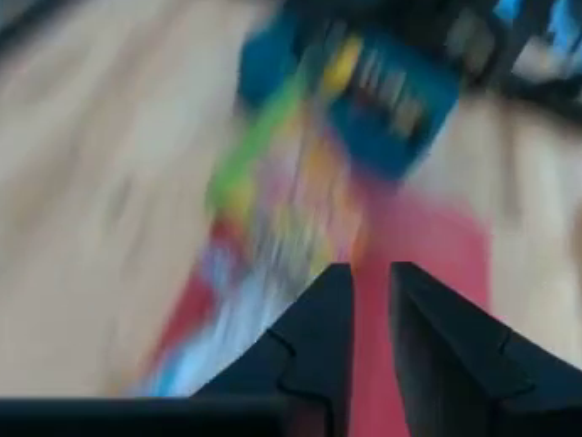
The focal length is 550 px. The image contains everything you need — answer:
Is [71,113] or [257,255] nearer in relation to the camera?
[257,255]

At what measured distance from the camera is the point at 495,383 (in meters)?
0.06

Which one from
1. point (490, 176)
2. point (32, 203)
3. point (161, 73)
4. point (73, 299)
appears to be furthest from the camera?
point (490, 176)

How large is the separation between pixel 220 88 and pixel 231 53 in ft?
0.21

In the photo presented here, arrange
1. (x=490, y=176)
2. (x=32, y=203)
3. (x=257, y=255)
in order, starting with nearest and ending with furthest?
(x=257, y=255)
(x=32, y=203)
(x=490, y=176)

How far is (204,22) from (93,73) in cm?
15.1

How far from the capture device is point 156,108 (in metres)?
0.48

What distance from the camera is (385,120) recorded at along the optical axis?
1.625ft

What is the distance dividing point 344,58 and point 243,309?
291 mm

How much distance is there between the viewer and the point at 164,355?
0.27 meters

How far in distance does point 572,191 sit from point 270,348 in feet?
2.00

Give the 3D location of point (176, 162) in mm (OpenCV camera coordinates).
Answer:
(-92, -46, 449)

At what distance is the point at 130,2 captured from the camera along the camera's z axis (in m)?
0.57

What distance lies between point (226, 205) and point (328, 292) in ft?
0.77

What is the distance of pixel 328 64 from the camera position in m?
0.52

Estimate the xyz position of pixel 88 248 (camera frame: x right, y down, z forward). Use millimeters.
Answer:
(-136, 20, 379)

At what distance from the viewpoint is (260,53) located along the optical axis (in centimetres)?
47.7

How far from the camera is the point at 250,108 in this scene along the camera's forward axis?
516 mm

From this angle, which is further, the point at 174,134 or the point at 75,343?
the point at 174,134

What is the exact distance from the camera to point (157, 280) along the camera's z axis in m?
0.38

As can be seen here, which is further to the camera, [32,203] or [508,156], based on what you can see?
[508,156]

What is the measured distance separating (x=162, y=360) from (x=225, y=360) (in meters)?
0.03

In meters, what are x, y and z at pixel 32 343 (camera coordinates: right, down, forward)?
(-0.149, 0.072, 0.330)
